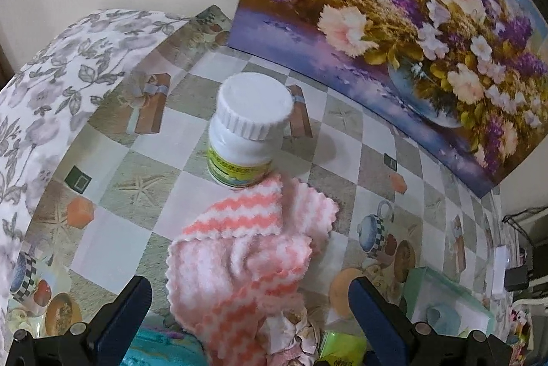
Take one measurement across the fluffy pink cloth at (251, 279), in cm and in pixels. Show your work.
True size: about 12.1 cm
Edge pixels: (172, 242), (302, 304)
Size in pixels = sqrt((302 - 172)^2 + (304 - 242)^2) = 144 px
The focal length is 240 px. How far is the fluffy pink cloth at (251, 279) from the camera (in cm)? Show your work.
Distance = focal length * true size / size in pixels = 240 * 12.1 / 144 = 20.2 cm
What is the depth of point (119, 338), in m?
0.070
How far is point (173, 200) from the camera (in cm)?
21.4
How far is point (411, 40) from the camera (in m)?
0.197
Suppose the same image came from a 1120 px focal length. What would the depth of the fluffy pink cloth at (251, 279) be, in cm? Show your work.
Distance = focal length * true size / size in pixels = 1120 * 12.1 / 144 = 94.1 cm
